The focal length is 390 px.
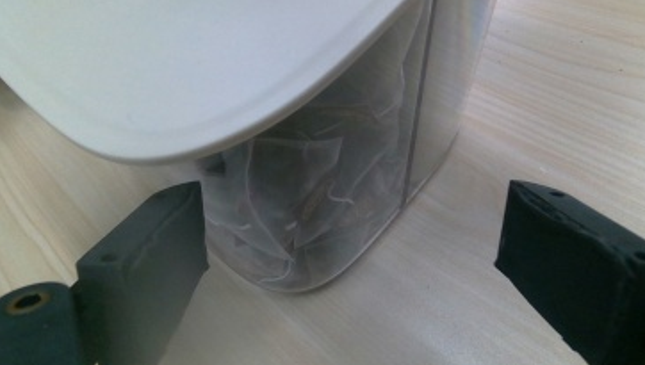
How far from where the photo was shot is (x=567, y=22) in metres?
0.265

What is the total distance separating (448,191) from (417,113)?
72mm

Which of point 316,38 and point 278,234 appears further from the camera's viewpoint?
point 278,234

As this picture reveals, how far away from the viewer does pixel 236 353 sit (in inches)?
6.31

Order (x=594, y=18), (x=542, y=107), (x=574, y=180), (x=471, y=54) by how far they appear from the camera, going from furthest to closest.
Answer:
(x=594, y=18) → (x=542, y=107) → (x=574, y=180) → (x=471, y=54)

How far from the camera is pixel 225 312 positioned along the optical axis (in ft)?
0.562

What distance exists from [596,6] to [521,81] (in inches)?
4.01

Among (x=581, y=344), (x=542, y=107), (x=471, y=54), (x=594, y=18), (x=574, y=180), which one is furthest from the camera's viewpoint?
(x=594, y=18)

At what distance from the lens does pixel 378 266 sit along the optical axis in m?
0.176

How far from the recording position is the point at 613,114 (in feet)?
0.696

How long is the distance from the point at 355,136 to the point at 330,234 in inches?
1.70

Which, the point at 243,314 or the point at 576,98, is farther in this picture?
the point at 576,98

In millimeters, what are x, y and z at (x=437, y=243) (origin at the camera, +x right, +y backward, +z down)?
(53, -179, 28)

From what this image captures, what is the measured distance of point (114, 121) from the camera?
0.087m

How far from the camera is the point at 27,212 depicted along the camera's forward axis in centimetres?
21.9

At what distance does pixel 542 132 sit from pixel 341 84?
0.162 m

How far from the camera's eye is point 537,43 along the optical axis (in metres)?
0.255

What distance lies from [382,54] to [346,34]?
1.7cm

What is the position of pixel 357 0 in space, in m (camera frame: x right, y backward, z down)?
(0.008, -0.091, -0.043)

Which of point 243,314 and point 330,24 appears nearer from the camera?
point 330,24

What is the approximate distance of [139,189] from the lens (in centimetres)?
22.0

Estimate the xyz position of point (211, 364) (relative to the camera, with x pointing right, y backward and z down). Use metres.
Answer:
(-0.046, -0.159, 0.075)

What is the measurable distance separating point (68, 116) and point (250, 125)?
47 millimetres
